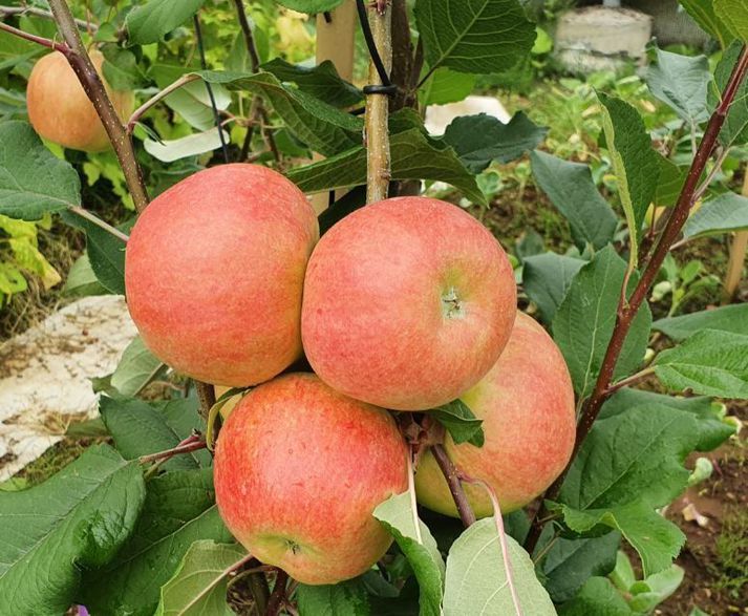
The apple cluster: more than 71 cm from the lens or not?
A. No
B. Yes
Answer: A
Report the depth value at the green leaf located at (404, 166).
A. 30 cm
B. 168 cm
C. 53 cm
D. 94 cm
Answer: C
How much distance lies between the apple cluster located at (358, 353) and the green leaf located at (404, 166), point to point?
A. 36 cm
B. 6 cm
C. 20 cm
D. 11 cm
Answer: D
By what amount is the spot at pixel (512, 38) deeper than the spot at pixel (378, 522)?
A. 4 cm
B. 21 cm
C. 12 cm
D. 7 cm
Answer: C
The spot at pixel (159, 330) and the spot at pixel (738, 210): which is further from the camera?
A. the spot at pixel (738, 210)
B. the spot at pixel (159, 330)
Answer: A
